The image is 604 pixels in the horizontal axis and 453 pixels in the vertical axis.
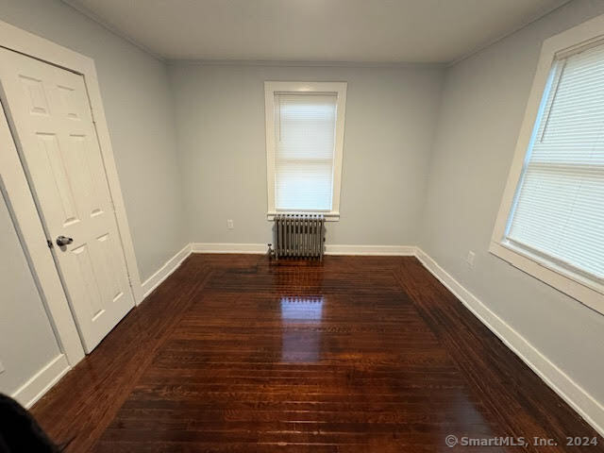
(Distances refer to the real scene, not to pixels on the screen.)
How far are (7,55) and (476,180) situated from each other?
3.71 metres

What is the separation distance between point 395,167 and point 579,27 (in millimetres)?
1949

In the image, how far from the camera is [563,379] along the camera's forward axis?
164cm

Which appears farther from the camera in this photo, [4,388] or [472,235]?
[472,235]

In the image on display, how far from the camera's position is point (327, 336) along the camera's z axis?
7.00 feet

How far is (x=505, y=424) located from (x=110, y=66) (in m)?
3.99

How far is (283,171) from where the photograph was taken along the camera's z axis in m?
3.47

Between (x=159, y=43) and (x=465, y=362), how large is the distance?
4.08m

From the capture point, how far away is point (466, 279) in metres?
2.62

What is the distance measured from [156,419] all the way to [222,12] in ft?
9.50

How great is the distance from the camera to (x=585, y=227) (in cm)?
159

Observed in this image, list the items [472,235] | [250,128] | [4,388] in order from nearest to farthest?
[4,388] < [472,235] < [250,128]

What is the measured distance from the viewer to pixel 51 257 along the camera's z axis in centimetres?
164

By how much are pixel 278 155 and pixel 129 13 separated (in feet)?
6.34

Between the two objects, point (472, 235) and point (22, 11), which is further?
point (472, 235)

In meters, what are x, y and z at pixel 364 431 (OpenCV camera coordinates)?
(0.37, 1.20, 1.42)

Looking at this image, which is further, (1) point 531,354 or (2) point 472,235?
(2) point 472,235

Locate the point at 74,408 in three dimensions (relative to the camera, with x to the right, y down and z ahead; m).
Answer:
(-1.43, 1.14, 1.52)

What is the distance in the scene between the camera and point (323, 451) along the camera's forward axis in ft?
4.36

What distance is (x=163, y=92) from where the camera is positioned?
2.96 m

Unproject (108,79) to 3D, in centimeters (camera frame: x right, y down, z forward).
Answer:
(-170, -129, 213)

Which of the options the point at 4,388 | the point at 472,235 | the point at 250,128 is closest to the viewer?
the point at 4,388

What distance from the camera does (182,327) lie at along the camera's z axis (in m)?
2.23
